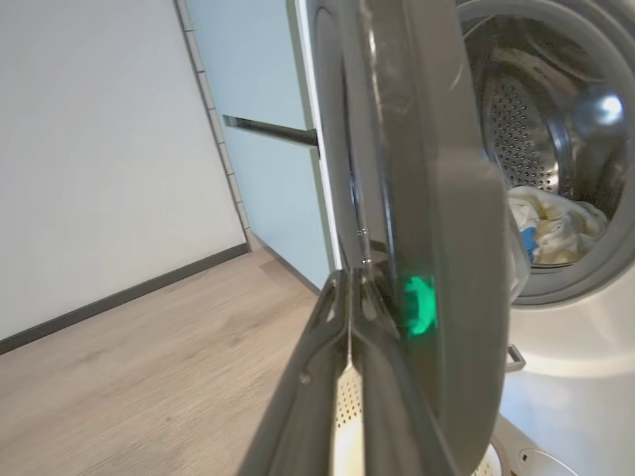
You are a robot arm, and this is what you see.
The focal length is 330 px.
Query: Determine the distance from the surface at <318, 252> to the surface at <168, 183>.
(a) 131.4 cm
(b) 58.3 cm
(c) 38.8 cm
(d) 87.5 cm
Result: b
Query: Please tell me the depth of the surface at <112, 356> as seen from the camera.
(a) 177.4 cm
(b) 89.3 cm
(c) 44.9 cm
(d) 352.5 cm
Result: b
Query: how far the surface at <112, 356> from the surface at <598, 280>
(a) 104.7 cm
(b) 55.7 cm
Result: a
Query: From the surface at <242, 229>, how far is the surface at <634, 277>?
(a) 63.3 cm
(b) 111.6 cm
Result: b
